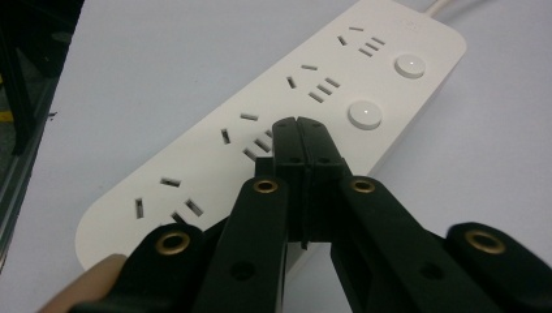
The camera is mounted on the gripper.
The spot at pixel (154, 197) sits 10.0 cm from the camera.
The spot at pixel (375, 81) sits 13.7 cm from the camera.
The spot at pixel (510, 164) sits 15.0 cm from the camera.
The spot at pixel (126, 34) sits 19.8 cm from the camera.
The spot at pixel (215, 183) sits 10.4 cm from the camera.
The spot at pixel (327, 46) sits 15.0 cm from the camera.
